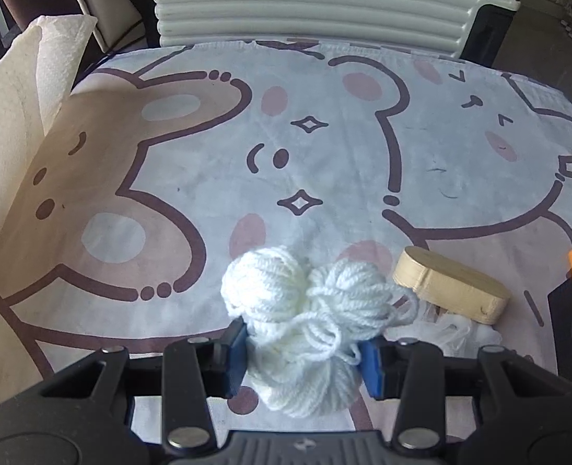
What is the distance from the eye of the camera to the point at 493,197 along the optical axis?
1.140ft

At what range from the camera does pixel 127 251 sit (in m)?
0.308

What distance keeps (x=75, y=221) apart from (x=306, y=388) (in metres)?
0.291

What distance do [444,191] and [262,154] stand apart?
177mm

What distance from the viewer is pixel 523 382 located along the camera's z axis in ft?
0.250

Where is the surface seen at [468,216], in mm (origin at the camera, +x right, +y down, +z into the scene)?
(168, -15, 333)

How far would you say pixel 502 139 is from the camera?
396mm

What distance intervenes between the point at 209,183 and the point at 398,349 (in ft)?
0.885

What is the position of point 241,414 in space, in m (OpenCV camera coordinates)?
(-0.031, 0.123, 0.243)

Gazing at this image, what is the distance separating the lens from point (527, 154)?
386 mm

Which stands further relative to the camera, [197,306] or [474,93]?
[474,93]

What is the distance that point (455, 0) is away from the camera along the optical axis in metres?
0.398

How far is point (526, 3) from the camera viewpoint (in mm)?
1070

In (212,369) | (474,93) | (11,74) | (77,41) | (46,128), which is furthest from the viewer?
(474,93)

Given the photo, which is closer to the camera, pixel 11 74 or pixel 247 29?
pixel 11 74

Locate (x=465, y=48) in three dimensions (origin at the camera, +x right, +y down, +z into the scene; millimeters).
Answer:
(249, -259, 460)

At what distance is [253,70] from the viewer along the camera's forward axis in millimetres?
430

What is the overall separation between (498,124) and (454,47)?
0.137 meters

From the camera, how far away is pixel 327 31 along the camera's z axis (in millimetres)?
457

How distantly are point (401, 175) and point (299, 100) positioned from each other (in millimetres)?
142

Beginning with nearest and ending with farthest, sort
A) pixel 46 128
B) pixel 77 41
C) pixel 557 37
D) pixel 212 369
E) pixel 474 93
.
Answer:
pixel 212 369 → pixel 77 41 → pixel 46 128 → pixel 474 93 → pixel 557 37

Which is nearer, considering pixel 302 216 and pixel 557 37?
pixel 302 216

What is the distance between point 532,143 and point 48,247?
0.541 meters
